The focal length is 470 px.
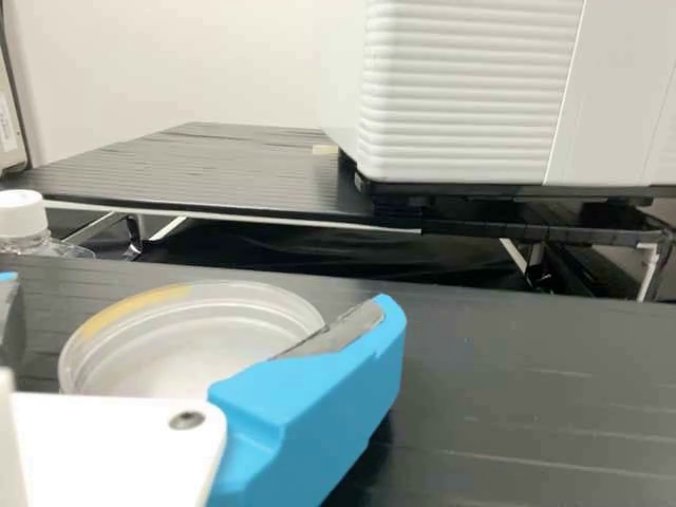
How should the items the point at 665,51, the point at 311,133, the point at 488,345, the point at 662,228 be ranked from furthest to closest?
1. the point at 311,133
2. the point at 662,228
3. the point at 665,51
4. the point at 488,345

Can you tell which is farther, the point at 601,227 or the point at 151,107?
the point at 151,107

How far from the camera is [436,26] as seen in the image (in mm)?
312

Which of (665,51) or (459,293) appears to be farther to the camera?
(665,51)

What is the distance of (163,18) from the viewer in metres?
1.064

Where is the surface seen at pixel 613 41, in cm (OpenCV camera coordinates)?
(18.8, -14.4, 32.6)

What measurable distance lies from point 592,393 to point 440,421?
69 millimetres

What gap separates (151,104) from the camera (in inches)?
44.79

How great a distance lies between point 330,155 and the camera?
0.705 metres

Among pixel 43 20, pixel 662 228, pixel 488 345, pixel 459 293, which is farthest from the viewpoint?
pixel 43 20

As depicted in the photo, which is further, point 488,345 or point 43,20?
point 43,20

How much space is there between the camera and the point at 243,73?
1.097 m

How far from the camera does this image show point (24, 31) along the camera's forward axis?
1096 mm

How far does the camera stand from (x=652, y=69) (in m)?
0.335

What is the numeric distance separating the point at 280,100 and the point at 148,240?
470 millimetres

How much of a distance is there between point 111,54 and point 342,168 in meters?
0.787

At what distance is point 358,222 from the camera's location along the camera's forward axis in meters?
0.436

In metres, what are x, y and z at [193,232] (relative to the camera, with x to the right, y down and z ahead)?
(-0.273, -0.038, 0.906)

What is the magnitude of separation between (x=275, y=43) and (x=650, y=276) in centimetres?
90.5

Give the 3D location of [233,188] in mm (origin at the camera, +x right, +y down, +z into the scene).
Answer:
(-105, -65, 485)

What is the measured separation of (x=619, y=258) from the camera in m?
0.531

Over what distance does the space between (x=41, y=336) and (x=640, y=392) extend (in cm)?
26.9

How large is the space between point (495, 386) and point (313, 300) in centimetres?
10.8
